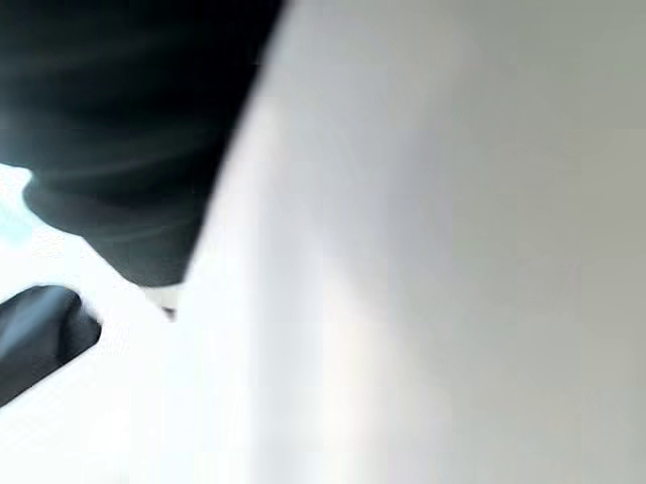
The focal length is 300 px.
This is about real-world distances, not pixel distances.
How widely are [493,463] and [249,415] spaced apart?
56mm

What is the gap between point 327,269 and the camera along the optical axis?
0.282ft

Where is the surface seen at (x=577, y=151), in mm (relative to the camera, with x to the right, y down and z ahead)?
(55, -21, 63)

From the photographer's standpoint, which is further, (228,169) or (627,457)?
(228,169)

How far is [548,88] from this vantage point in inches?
2.98

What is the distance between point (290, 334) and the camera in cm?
9.4

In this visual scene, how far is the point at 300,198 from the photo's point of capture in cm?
9.6

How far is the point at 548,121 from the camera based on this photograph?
2.99 inches

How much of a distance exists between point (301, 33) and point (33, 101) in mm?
75

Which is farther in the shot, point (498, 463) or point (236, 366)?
point (236, 366)

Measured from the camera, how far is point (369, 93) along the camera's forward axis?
0.297 ft

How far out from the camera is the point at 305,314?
94 millimetres

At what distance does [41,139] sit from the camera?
0.087 metres

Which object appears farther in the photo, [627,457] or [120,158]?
[120,158]

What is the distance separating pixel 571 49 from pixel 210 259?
0.339 ft

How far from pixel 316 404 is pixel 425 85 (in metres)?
0.097

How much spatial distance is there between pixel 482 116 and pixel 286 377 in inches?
3.63

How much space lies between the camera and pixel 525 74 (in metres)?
0.078

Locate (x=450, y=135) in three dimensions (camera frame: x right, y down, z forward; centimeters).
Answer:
(3.7, -3.2, 8.4)

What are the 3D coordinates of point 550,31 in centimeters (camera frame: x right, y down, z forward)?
(5.9, -5.6, 7.5)

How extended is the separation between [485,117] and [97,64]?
0.104 meters
